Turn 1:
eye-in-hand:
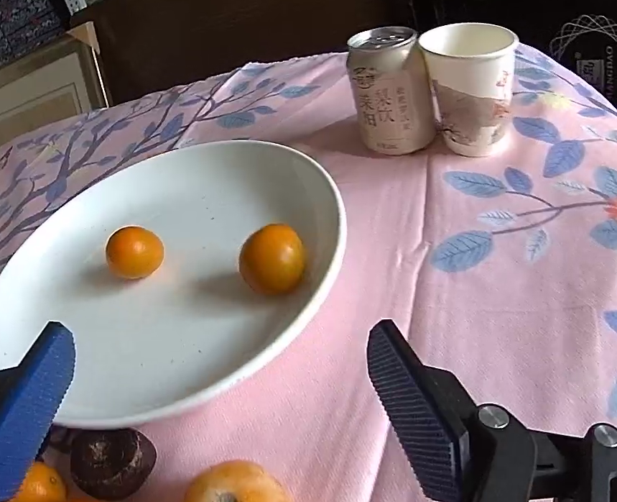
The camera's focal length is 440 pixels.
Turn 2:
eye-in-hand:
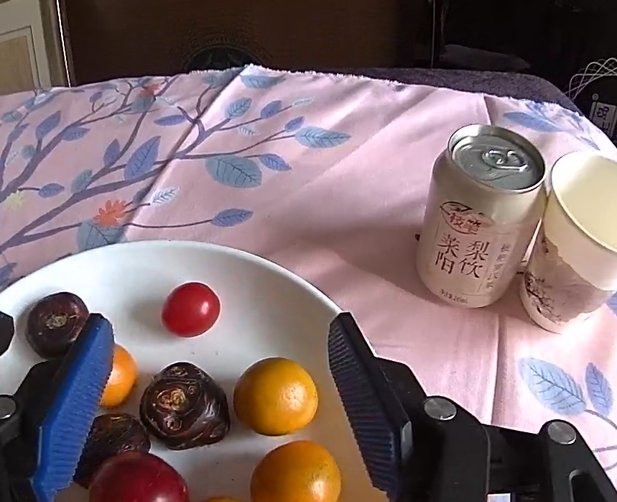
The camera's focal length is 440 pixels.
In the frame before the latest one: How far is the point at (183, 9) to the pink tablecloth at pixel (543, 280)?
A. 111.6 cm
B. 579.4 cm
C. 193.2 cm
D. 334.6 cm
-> A
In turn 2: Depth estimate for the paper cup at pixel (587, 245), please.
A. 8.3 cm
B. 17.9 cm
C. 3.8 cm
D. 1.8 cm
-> B
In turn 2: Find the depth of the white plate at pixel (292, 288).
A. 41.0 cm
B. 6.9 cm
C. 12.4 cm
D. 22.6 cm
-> D
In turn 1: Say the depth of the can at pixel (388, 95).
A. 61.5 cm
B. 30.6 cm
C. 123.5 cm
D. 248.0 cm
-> B
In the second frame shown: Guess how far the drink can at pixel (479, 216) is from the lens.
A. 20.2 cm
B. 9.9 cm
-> A
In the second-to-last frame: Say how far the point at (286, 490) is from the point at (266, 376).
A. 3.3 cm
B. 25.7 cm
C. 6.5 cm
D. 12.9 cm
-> C
